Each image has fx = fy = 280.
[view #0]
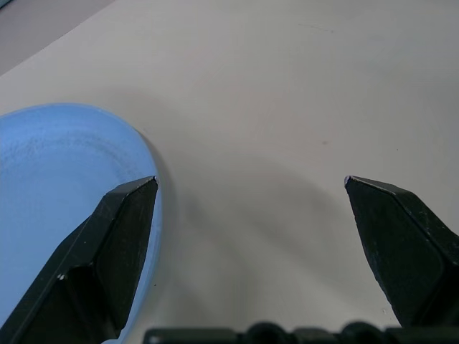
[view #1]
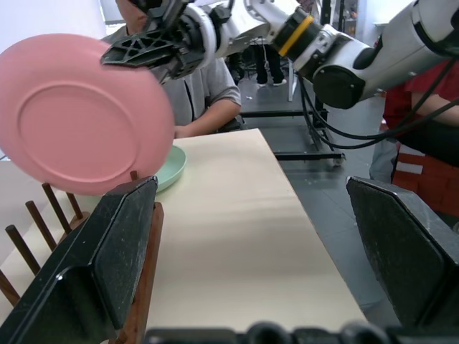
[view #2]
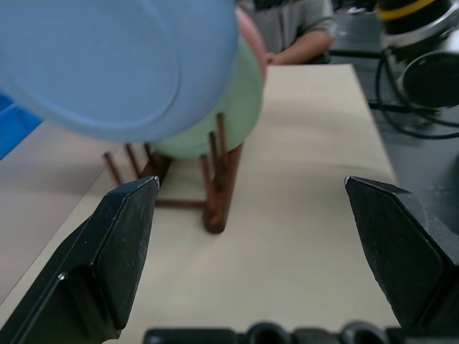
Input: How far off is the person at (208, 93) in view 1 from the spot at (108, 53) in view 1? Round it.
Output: 0.76 metres
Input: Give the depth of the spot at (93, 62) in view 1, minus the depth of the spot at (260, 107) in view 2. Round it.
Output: -0.06 metres
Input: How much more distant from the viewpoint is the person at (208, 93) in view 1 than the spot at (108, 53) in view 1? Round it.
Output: 0.74 metres
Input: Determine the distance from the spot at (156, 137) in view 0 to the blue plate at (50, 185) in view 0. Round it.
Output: 0.08 metres
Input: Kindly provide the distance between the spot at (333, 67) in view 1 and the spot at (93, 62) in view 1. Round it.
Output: 0.25 metres
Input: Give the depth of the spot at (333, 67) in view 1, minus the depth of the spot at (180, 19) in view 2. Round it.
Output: 0.16 metres
